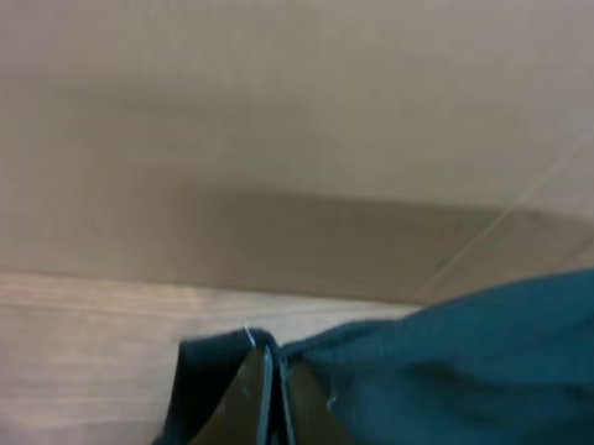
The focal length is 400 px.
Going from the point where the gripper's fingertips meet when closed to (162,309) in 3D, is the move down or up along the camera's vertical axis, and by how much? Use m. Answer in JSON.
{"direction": "down", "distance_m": 0.078}

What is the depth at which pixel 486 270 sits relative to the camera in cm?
52.3

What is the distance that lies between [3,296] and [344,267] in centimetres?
42.4

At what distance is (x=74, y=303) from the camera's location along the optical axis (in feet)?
1.601

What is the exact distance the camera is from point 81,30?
0.823 feet

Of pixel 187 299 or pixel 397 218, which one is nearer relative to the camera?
pixel 397 218

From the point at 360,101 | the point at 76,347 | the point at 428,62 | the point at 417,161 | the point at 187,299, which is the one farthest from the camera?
the point at 187,299

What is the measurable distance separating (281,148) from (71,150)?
18.0cm

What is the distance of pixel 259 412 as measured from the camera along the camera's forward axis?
0.206 ft

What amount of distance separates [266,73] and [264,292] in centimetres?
33.8

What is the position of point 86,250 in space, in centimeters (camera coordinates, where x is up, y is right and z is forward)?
(-3.3, -24.8, 45.9)

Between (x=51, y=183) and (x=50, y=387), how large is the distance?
0.765 ft

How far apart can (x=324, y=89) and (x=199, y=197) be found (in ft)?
0.541

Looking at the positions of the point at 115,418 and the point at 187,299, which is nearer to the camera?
the point at 115,418

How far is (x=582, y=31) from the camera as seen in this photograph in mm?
270

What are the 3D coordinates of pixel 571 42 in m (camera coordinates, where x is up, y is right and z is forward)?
(0.121, 0.184, 0.277)

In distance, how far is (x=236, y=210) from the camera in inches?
16.16

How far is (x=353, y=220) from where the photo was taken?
0.431 meters

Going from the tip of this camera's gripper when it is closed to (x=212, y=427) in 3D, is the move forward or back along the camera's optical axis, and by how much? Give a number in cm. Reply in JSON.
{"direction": "back", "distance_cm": 3.7}

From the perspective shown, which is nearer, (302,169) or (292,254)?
(302,169)

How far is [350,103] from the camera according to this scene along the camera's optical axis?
30.9cm

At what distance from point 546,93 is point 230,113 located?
0.240 m

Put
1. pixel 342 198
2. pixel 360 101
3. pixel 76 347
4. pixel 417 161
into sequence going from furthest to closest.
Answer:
pixel 76 347, pixel 342 198, pixel 417 161, pixel 360 101

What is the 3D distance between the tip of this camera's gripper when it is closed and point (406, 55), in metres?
0.249

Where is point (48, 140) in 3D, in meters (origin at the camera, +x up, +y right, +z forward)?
(0.069, -0.207, 0.324)

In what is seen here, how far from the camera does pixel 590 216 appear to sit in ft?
1.453

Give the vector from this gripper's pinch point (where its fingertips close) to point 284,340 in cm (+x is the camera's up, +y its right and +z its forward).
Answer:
(-12.0, -1.2, 42.8)
